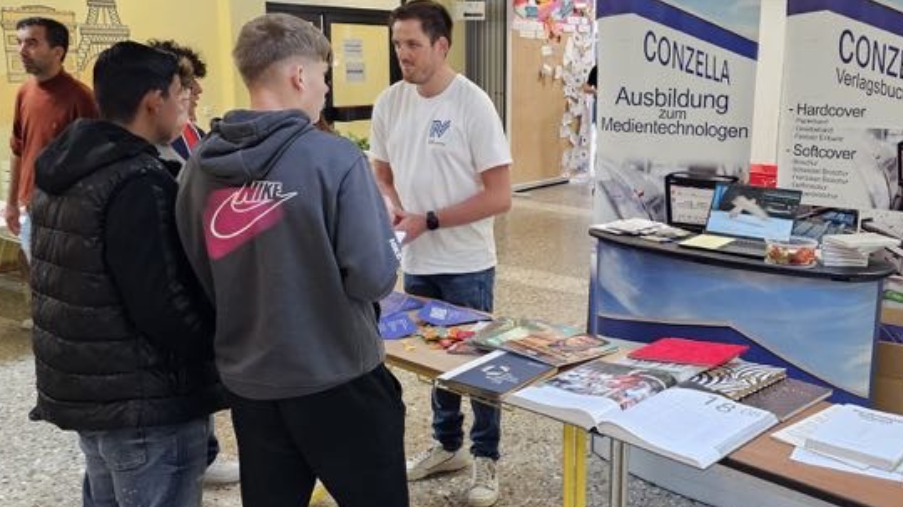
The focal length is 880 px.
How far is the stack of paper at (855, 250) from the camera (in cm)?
284.0
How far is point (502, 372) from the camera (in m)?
2.129
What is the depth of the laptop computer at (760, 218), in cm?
313.9
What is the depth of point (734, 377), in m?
2.154
